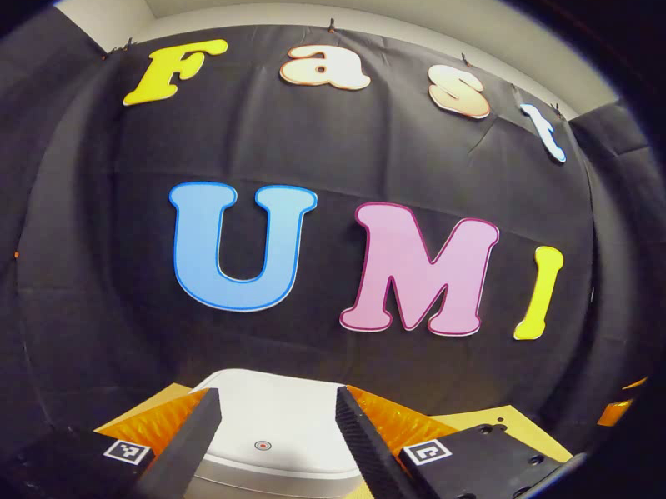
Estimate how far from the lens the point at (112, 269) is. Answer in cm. 51.3 cm
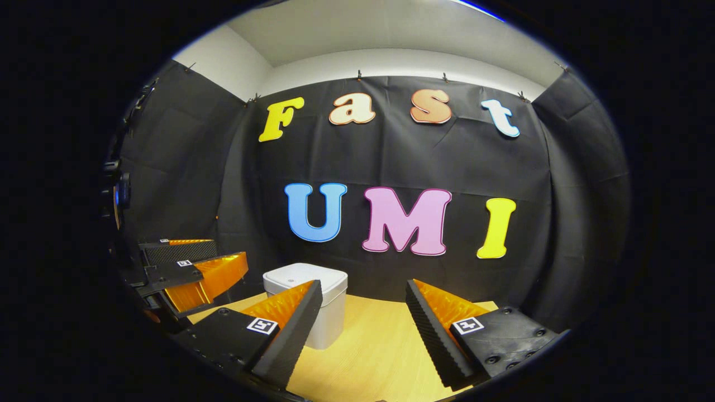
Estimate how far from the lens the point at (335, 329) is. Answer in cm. 42.6 cm
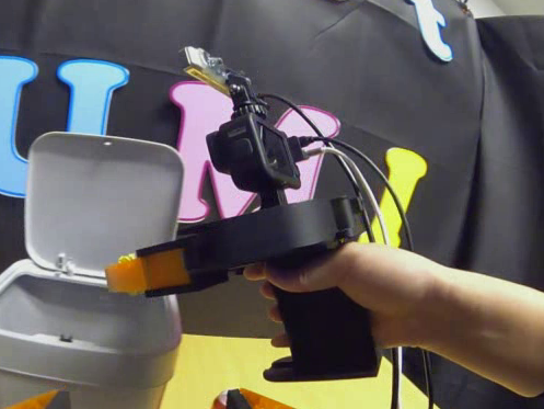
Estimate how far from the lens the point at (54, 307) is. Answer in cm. 38.4 cm
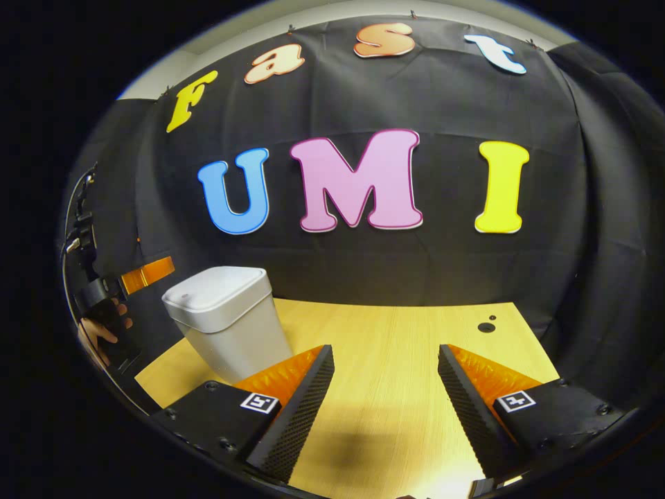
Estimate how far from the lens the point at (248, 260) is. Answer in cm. 80.5 cm
